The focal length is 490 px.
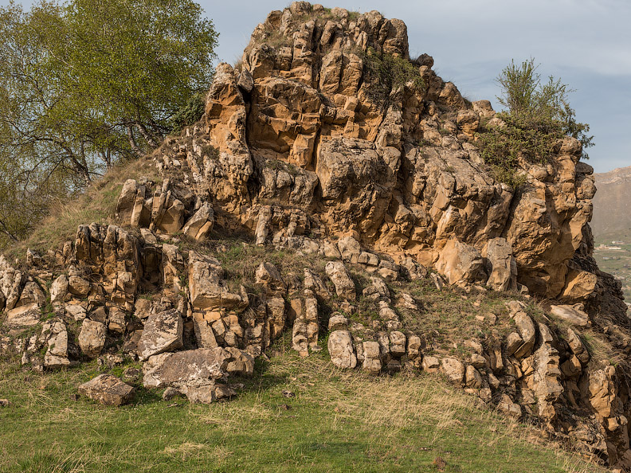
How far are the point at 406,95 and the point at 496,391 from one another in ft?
49.9

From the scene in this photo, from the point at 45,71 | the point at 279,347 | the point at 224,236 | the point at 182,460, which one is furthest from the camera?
the point at 45,71

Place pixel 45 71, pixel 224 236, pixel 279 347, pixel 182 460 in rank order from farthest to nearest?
pixel 45 71, pixel 224 236, pixel 279 347, pixel 182 460

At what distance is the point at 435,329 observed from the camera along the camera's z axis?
1774cm

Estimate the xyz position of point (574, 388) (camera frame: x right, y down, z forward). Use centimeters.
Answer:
(970, 572, 1765)

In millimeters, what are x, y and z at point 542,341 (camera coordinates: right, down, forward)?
(8512, 3927, 17727)

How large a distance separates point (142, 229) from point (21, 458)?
31.8 feet

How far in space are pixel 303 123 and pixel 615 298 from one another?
2435cm

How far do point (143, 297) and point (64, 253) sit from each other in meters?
3.31

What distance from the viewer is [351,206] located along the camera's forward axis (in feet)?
72.5

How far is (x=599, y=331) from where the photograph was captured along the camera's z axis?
2302cm

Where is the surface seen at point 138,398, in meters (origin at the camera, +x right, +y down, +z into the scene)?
(-4.80, 4.43, 14.01)

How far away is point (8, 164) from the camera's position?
30.3 metres

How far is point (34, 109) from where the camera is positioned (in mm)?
30892

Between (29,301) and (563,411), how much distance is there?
1858cm

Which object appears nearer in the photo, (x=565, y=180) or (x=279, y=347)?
(x=279, y=347)

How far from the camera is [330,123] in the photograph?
77.2 feet

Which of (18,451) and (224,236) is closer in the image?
(18,451)

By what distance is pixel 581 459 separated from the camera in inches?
517

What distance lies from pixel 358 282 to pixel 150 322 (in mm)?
7611

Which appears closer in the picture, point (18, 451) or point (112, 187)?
point (18, 451)

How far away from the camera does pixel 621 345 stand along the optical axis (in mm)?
23110

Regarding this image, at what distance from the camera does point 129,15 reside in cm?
2840
